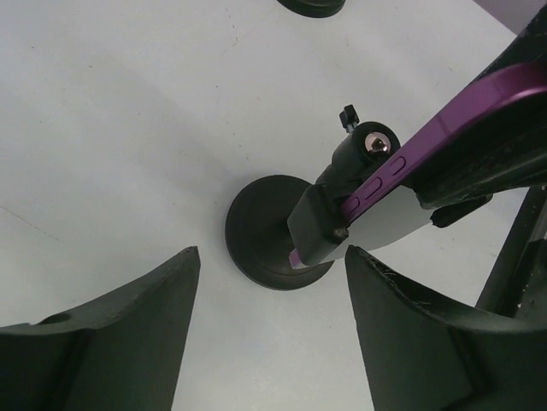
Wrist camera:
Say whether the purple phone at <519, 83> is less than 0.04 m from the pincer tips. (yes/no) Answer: No.
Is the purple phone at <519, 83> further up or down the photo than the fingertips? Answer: Up.
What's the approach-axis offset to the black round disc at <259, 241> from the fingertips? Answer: 0.092 m.
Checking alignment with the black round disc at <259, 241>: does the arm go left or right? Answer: Left.
